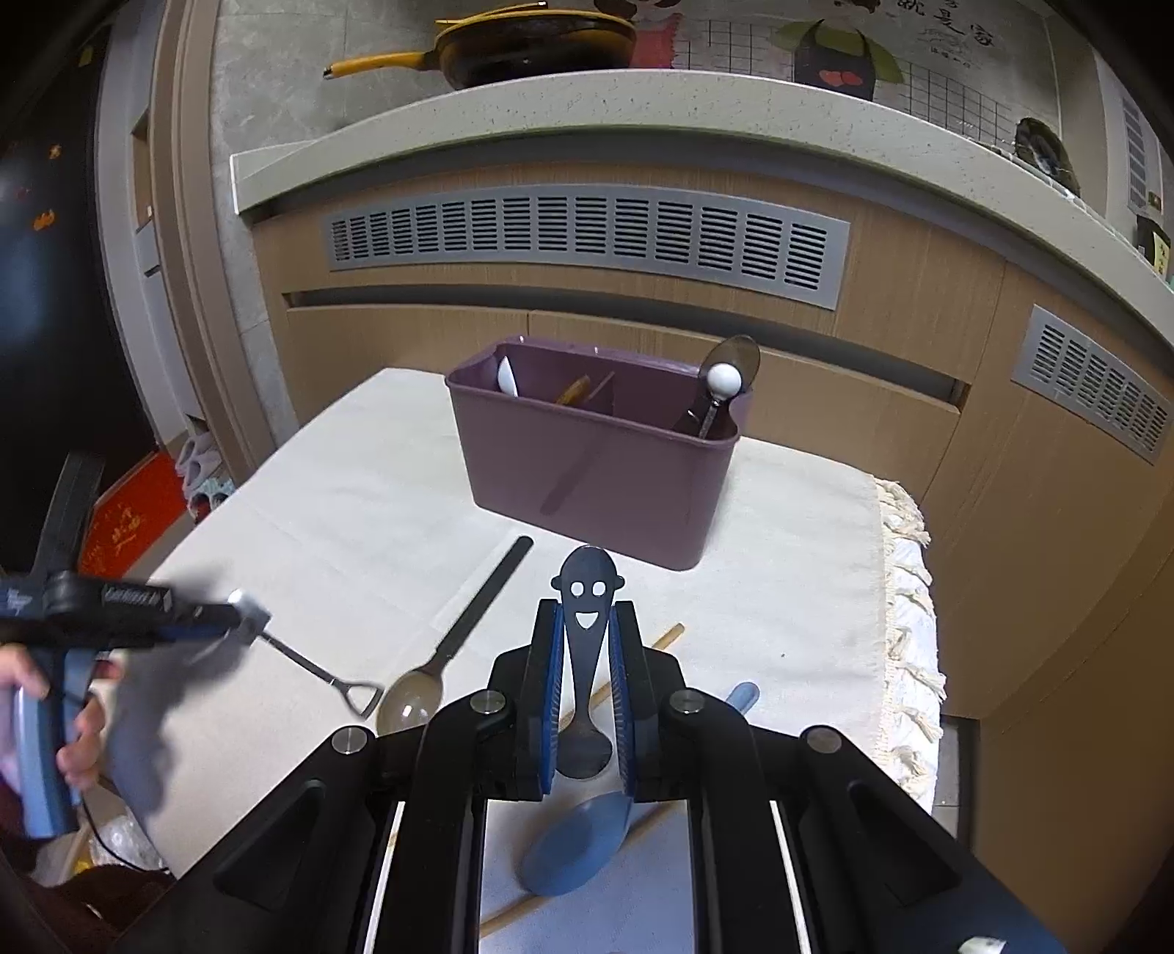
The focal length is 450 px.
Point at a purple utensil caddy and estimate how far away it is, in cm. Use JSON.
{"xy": [595, 468], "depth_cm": 26.8}
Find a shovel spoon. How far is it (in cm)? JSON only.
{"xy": [322, 671], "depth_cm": 22.7}
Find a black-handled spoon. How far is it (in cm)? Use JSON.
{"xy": [455, 639], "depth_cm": 25.2}
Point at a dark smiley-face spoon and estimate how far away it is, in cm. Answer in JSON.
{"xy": [588, 586], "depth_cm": 12.8}
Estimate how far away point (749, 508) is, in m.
0.34
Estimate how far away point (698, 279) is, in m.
0.35
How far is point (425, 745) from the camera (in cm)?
6.5
